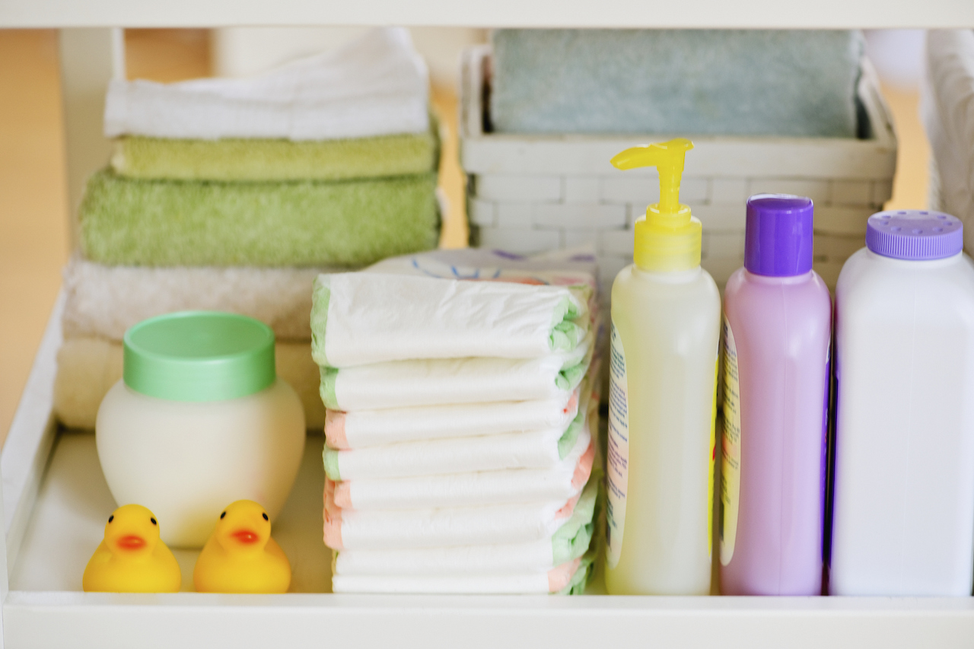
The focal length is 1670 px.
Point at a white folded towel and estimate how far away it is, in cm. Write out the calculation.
Location: (288, 97)
Opposite edges: (107, 118), (428, 83)
Size in pixels = √((428 − 107)² + (118 − 83)²) = 323 px
True size ≈ 18.2 cm
Depth = focal length × true size ÷ size in pixels = 1670 × 18.2 ÷ 323 = 94.1 cm
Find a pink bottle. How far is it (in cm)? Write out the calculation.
Location: (775, 405)
Opposite edges: (769, 594), (778, 194)
Size in pixels = √((778 − 769)² + (594 − 194)²) = 400 px
True size ≈ 18.8 cm
Depth = focal length × true size ÷ size in pixels = 1670 × 18.8 ÷ 400 = 78.5 cm
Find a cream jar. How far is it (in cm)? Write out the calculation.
Location: (198, 422)
Opposite edges: (187, 547), (211, 313)
Size in pixels = √((211 − 187)² + (547 − 313)²) = 235 px
True size ≈ 12.1 cm
Depth = focal length × true size ÷ size in pixels = 1670 × 12.1 ÷ 235 = 86.0 cm
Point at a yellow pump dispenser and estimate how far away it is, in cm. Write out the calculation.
Location: (663, 396)
Opposite edges: (660, 594), (667, 142)
Size in pixels = √((667 − 660)² + (594 − 142)²) = 452 px
True size ≈ 21.3 cm
Depth = focal length × true size ÷ size in pixels = 1670 × 21.3 ÷ 452 = 78.7 cm
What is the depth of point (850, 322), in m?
0.766
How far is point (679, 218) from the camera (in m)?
0.768
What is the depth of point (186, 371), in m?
0.844
